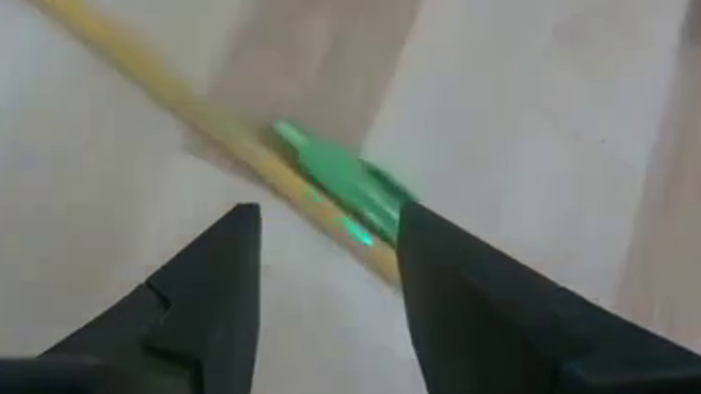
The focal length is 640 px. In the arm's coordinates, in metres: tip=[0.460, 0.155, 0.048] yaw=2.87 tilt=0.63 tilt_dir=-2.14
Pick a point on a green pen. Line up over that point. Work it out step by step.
Green pen: pixel (339, 183)
Spot straight below the gripper: (261, 244)
Gap right in the image ≈ 0.019 m
Gap up in the image ≈ 0.016 m
Image right, in the arm's axes = (cos(yaw), sin(yaw)) = (cos(2.87), sin(2.87)) = (-0.963, 0.268)
Image up, in the arm's axes = (-sin(yaw), cos(yaw)) = (-0.268, -0.963)
Move = gap right · image right + gap up · image up = 0.019 · (-0.963, 0.268) + 0.016 · (-0.268, -0.963) = (-0.023, -0.010) m
Goal = tip + move = (0.460, 0.155) + (-0.023, -0.010) = (0.437, 0.145) m
Distance to move = √((-0.023)² + (-0.010)²) = 0.025 m
Lined up before the move (within 0.02 m)? 0.025 ≥ 0.02, so no
